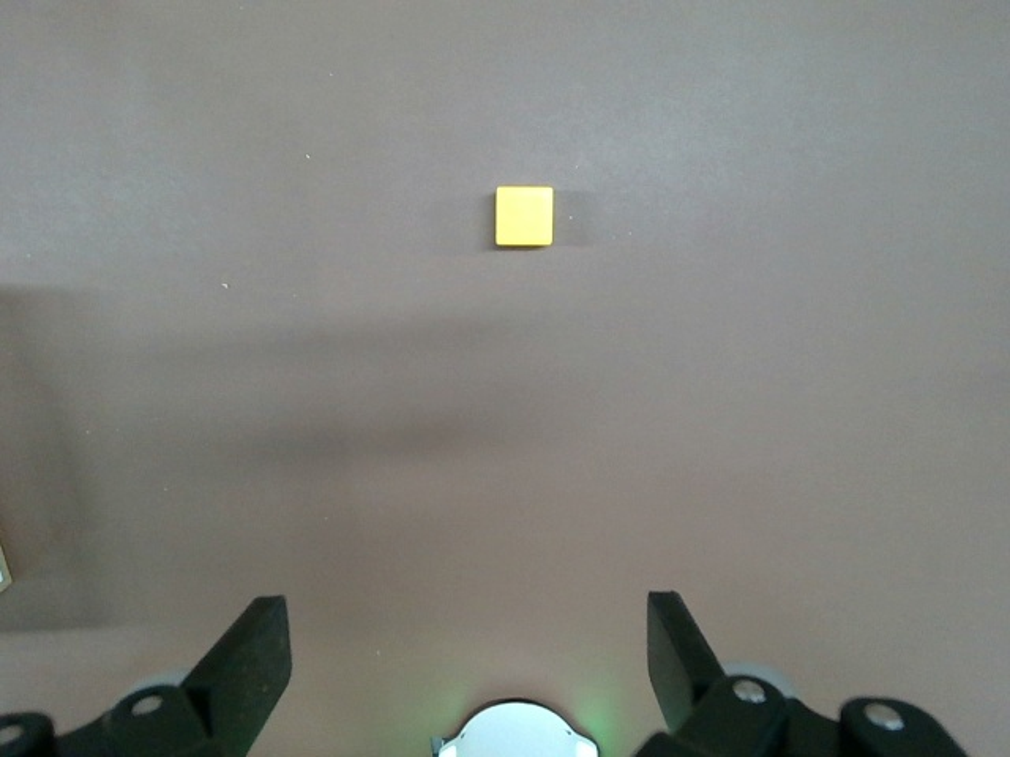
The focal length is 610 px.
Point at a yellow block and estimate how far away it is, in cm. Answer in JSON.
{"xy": [524, 208], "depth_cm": 53.6}
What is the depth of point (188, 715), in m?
0.102
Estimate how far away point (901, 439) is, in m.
0.617
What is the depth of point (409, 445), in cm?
63.9
